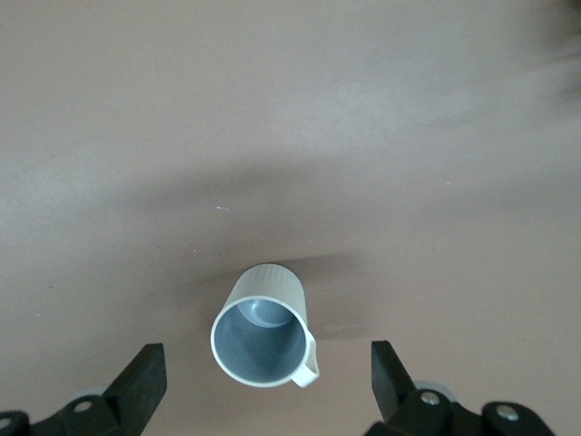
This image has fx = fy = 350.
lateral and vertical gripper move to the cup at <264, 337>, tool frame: Left: 1.7 cm, down: 8.8 cm.
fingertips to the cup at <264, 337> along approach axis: 19.8 cm.
